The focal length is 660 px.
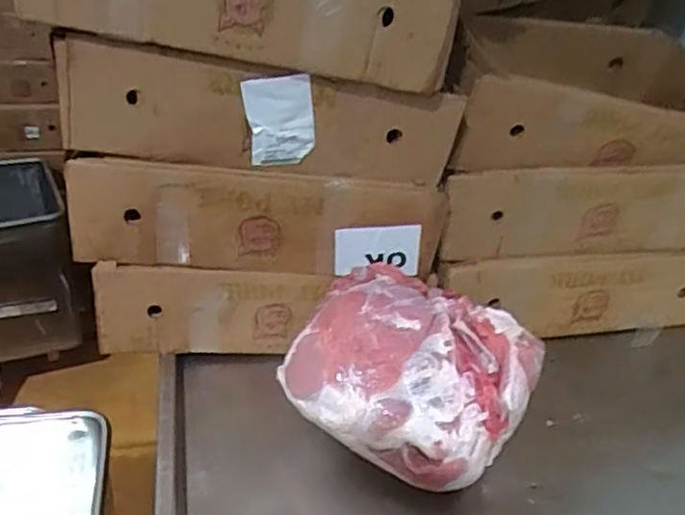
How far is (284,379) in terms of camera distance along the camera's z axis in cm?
94.4

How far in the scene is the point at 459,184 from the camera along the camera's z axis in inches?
45.06

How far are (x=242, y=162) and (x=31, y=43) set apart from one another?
1.686 m

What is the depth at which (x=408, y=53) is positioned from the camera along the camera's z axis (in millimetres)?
926

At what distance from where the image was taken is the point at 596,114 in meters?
1.104

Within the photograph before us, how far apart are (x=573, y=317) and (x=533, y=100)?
1.431ft

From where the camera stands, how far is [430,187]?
106.2cm

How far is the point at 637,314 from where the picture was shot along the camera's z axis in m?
1.289

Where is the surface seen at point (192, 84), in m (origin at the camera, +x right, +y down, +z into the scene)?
(-0.208, -0.238, 0.913)

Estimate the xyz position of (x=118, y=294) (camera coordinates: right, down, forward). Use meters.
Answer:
(-0.366, 0.060, 1.057)

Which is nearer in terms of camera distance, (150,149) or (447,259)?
(150,149)

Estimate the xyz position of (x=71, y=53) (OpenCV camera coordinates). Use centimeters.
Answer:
(-34.6, -26.0, 83.9)

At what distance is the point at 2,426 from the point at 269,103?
29.49 inches

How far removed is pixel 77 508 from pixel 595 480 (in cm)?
97.2

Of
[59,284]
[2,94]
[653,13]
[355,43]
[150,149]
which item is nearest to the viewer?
[355,43]

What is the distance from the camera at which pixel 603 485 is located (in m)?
0.950

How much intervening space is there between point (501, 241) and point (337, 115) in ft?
1.283

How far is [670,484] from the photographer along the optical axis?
990 millimetres

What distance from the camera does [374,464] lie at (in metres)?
0.903

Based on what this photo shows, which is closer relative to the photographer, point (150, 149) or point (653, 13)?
point (150, 149)

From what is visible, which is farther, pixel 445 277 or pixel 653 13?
pixel 653 13

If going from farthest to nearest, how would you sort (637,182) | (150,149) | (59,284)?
(59,284) → (637,182) → (150,149)

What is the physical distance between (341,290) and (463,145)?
0.334 meters
